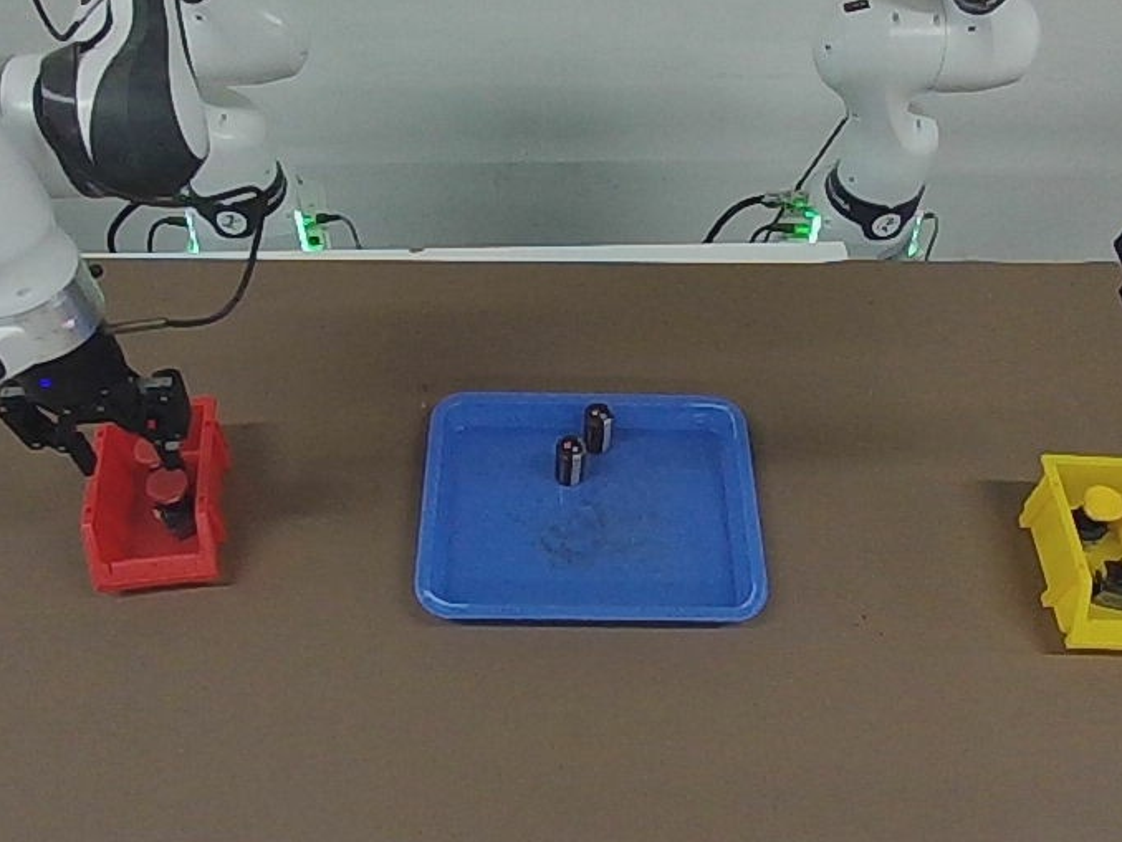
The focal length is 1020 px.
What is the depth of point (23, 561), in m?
0.99
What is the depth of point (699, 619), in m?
0.96
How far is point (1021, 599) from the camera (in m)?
0.98
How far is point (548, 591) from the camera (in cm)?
98.4
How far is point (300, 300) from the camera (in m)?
1.20
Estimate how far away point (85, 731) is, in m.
0.90
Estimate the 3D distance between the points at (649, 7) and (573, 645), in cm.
114.8
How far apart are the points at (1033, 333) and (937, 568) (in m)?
0.36
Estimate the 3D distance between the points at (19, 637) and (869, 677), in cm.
79.0
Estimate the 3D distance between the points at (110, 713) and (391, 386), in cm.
43.8
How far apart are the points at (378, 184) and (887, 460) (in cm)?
121.3
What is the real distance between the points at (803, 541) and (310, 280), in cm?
65.0
